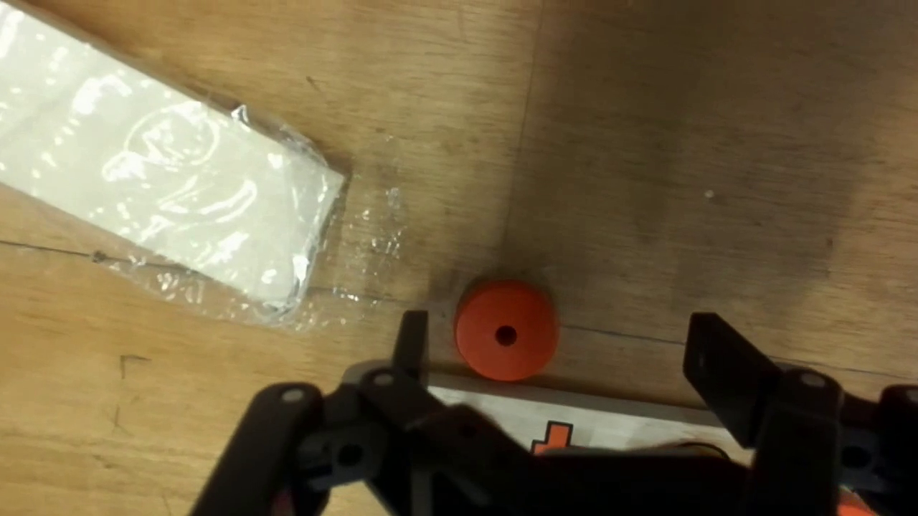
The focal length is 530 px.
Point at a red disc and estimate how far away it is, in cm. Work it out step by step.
Position in the image: (505, 328)
Edge pixels: (454, 330), (558, 330)
Apparent size = 558 − 454 = 104 px
True size ≈ 3.6 cm
Depth = focal length × true size / apparent size = 530 × 3.6 / 104 = 18.3 cm
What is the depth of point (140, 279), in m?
0.20
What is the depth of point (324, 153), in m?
0.18
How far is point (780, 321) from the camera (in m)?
0.19
